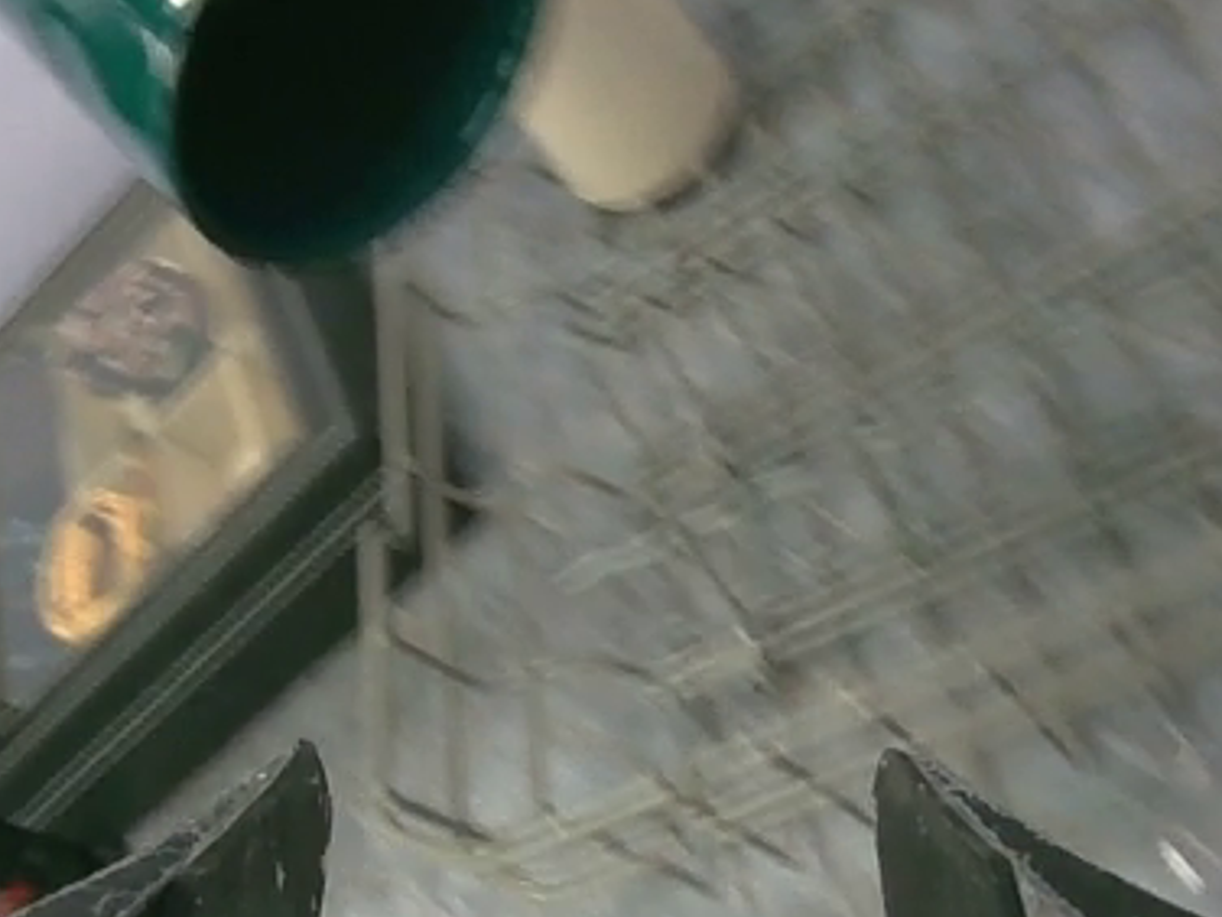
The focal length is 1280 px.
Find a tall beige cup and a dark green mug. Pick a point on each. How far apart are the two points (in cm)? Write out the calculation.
Tall beige cup: pixel (628, 102), depth ≈ 51.3 cm
Dark green mug: pixel (294, 8), depth ≈ 28.0 cm
Difference in the image plane ≈ 10.5 cm
Depth difference = 51.3 − 28.0 = 23.3 cm
Straight-line distance = √(difference in the image plane² + depth difference²) = √(10.5² + 23.3²) = 25.6 cm
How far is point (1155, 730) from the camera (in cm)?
35.5
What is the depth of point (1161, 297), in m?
0.408
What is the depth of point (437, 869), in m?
0.484
